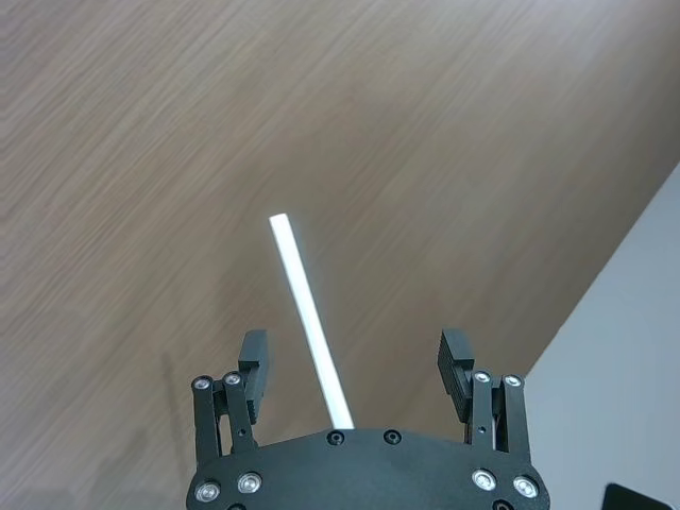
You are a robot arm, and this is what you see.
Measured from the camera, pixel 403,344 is 0.552 metres away.
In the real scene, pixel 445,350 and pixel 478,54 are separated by 0.383 metres, point to point.
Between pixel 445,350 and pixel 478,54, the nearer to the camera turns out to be pixel 445,350.
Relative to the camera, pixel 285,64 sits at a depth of 0.333 metres.
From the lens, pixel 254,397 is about 0.162 metres away.
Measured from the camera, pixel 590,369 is 0.671 metres away.
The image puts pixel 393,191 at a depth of 0.446 metres.
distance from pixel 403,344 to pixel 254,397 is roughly 0.411 metres
